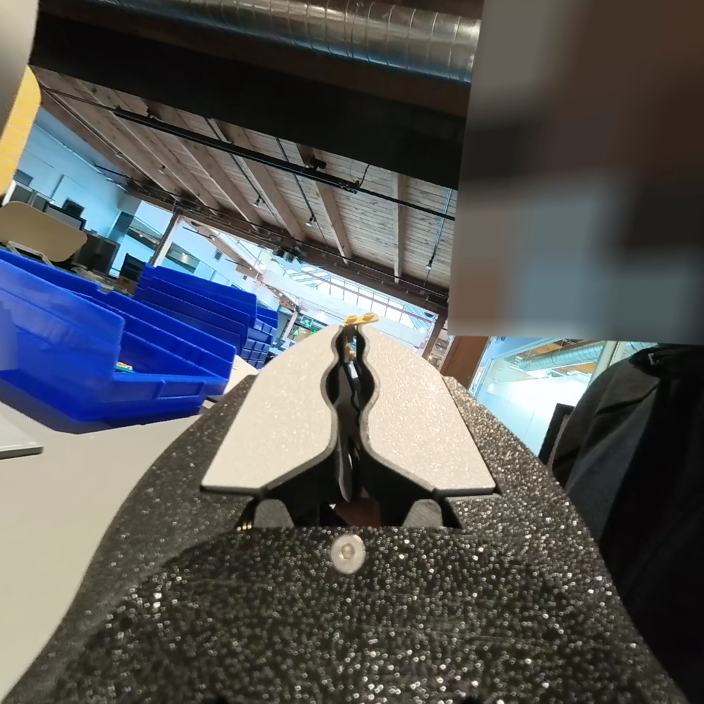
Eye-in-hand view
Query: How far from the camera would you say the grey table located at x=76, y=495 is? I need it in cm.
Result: 18.7
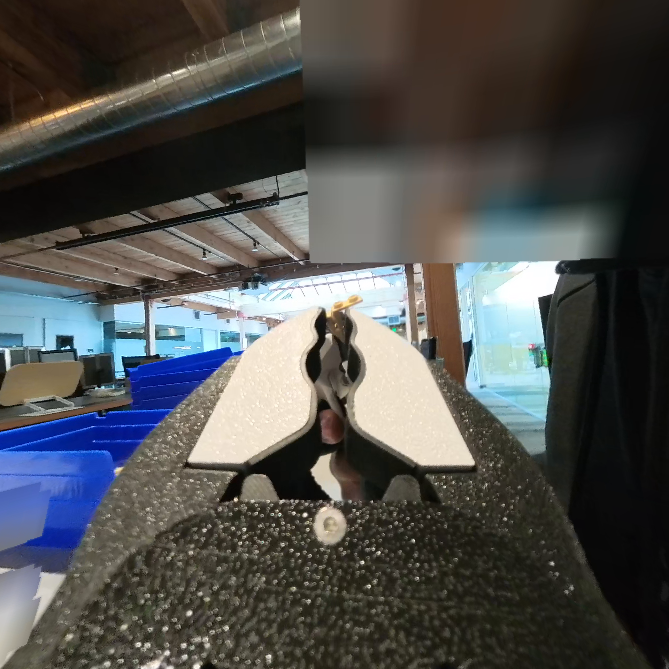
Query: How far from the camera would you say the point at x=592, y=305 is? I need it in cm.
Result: 23.2
